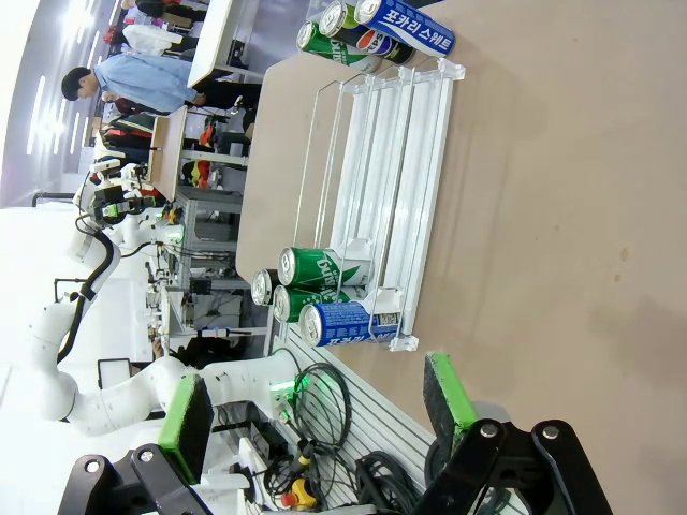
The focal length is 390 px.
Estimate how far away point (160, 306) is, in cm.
249.6
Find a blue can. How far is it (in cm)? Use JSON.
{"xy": [327, 324], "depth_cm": 44.4}
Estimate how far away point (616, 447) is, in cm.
28.0
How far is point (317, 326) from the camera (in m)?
0.455
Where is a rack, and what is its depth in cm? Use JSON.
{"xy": [380, 126], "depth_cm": 57.3}
